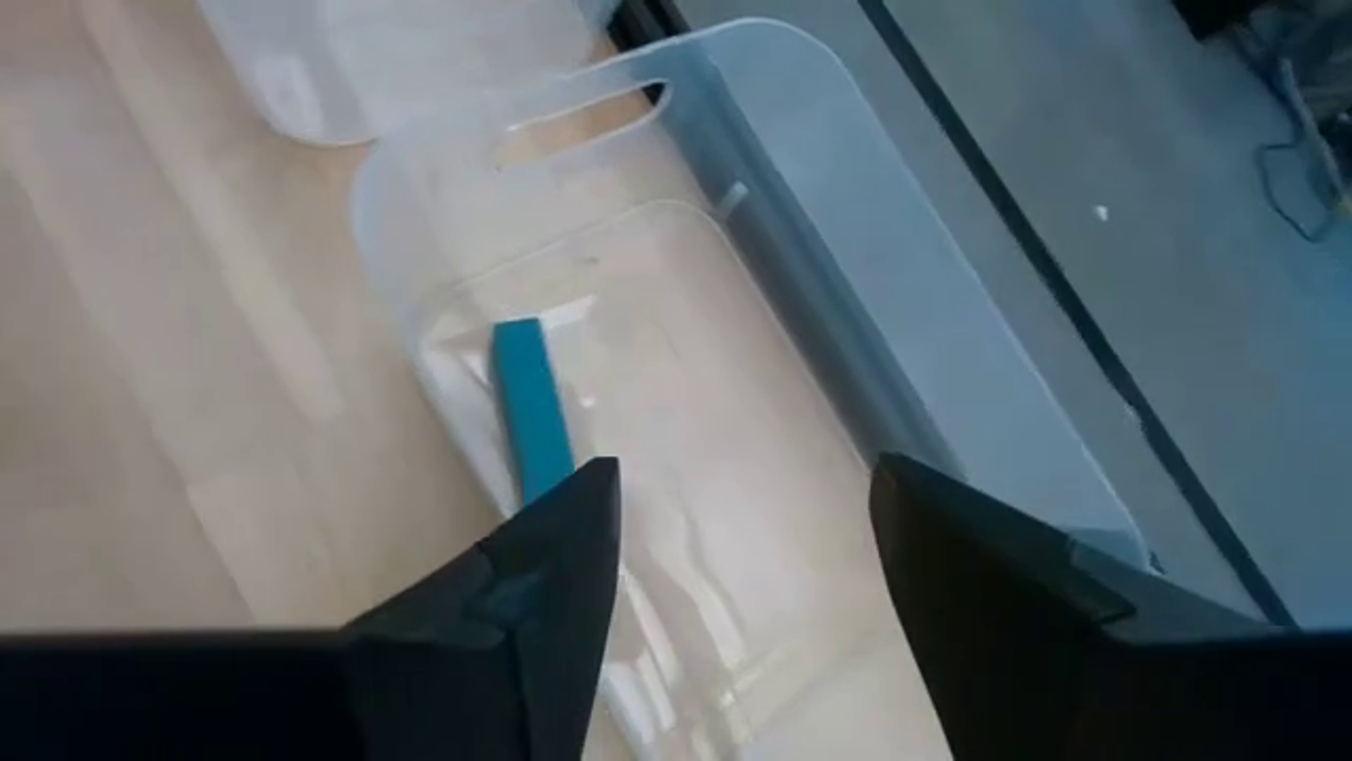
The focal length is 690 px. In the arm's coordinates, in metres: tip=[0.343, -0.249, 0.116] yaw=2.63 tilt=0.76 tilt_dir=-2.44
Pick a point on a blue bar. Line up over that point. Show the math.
Blue bar: pixel (533, 406)
Spot straight below the gripper: (593, 563)
Gap right in the picture ≈ -0.025 m
Gap up in the picture ≈ 0.039 m
Picture right, in the arm's axes = (cos(yaw), sin(yaw)) = (cos(2.63), sin(2.63)) = (-0.872, 0.490)
Picture up, in the arm's axes = (-sin(yaw), cos(yaw)) = (-0.490, -0.872)
Move = gap right × picture right + gap up × picture up = -0.025 × (-0.872, 0.490) + 0.039 × (-0.490, -0.872) = (0.003, -0.046) m
Goal = tip + move = (0.343, -0.249) + (0.003, -0.046) = (0.346, -0.295) m
Distance to move = √(0.003² + (-0.046)²) = 0.046 m
Lined up already (within 0.02 m)? 0.046 ≥ 0.02, so no
